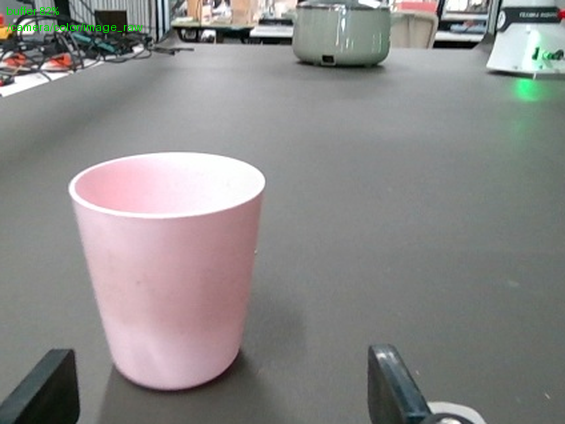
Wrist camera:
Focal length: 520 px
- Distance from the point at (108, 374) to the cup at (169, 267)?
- The distance is about 7.2 cm.
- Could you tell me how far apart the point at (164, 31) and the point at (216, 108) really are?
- My estimate is 126.5 cm.
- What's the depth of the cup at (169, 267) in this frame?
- 17.7 cm from the camera.
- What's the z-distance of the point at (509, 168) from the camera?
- Looks like 50.7 cm.
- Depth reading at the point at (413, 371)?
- Approximately 22.6 cm.
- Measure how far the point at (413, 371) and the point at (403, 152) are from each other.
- Straight line: 35.4 cm.
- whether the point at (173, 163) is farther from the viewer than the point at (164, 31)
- No.
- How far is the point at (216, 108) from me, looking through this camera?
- Its depth is about 74.2 cm.
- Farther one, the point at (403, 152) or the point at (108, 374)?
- The point at (403, 152).
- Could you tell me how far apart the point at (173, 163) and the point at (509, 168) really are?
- Around 38.5 cm.
